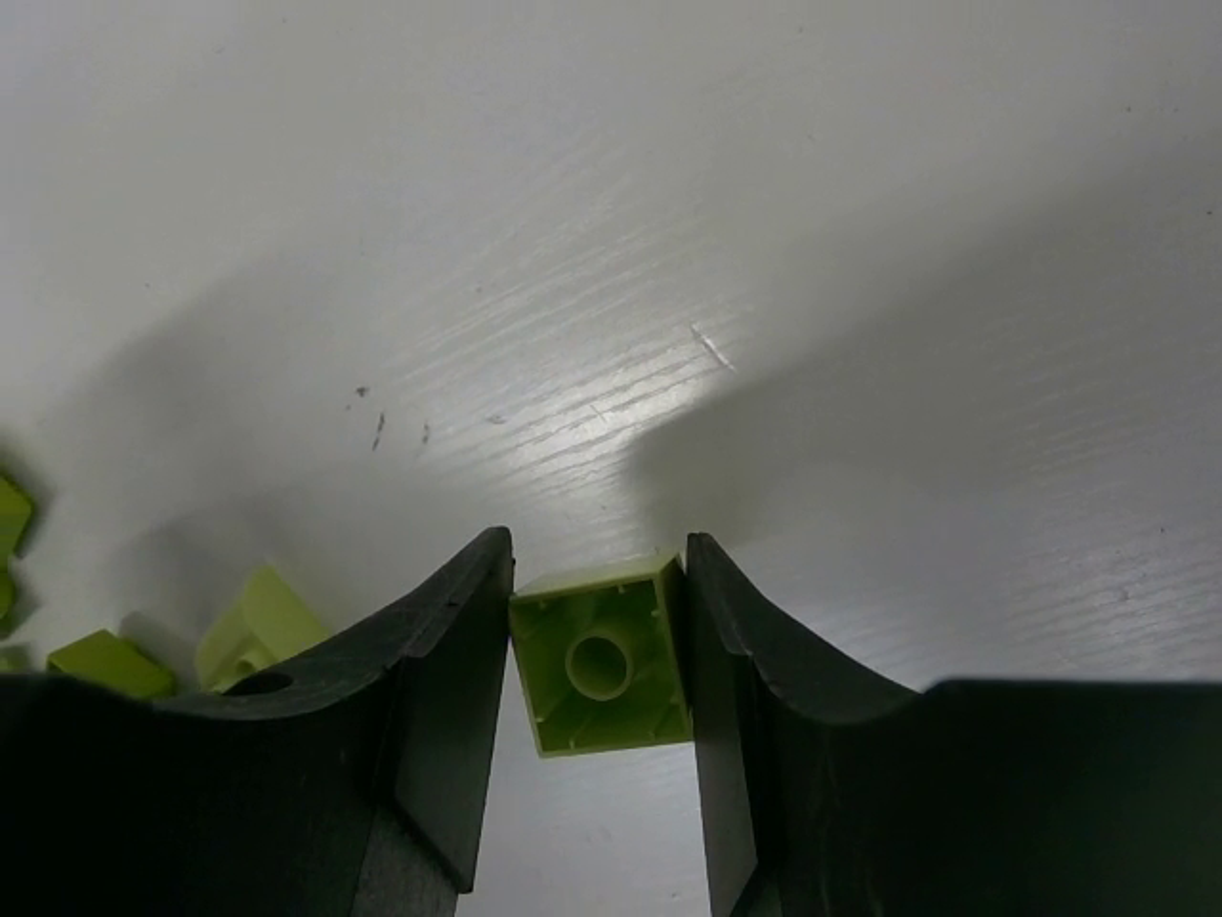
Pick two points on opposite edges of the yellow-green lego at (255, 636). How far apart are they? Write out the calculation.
Physical size ≈ 4.0 cm
Edges: (201, 684), (298, 598)
Size in the image = √((298 - 201)² + (684 - 598)²) = 130 px
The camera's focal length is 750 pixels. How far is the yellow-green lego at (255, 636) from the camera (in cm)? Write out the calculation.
Distance = focal length · physical size / size in the image = 750 · 4.0 / 130 = 23.1 cm
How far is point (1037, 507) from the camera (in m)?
0.155
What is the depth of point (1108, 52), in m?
0.135
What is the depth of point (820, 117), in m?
0.152
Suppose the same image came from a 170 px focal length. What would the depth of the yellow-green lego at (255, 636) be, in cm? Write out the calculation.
Distance = focal length · physical size / size in the image = 170 · 4.0 / 130 = 5.2 cm
